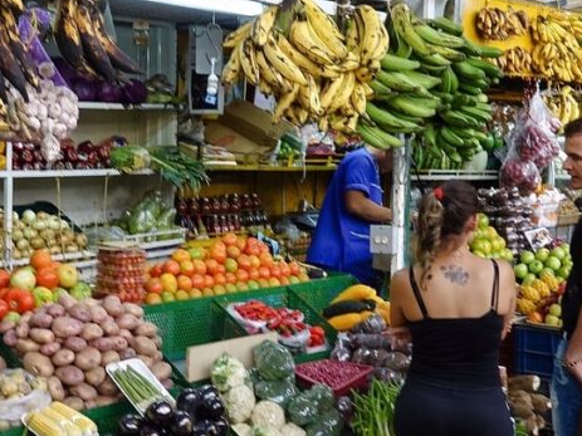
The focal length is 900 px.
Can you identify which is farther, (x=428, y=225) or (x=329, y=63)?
(x=329, y=63)

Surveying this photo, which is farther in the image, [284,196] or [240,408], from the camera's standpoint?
[284,196]

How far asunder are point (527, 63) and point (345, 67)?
2.18m

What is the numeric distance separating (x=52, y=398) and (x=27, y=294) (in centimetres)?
73

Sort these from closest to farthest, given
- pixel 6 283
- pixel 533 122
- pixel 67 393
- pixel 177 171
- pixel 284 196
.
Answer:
pixel 67 393, pixel 6 283, pixel 533 122, pixel 177 171, pixel 284 196

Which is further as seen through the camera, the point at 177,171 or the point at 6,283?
the point at 177,171

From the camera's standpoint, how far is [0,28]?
2.74 metres

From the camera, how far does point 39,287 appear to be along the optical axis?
455 cm

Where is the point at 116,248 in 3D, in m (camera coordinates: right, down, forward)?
(-0.96, 0.17, 4.99)

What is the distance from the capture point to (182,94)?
753 cm

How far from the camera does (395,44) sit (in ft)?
15.2

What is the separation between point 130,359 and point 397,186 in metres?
1.86

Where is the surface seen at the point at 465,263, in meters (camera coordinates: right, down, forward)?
(0.61, 0.16, 3.11)

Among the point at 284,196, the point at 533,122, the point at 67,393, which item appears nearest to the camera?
the point at 67,393

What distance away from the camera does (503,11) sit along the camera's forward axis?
539cm

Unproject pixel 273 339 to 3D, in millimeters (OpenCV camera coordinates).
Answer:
(-85, 607, 4459)

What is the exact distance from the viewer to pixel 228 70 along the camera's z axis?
12.8 ft

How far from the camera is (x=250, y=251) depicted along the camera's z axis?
18.2ft

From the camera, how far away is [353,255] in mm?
5607

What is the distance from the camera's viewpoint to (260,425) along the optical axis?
3.84 metres

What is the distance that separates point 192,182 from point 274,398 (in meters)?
3.38

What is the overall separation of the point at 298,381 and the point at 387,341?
53 cm

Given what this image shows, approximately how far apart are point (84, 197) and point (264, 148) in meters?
1.65
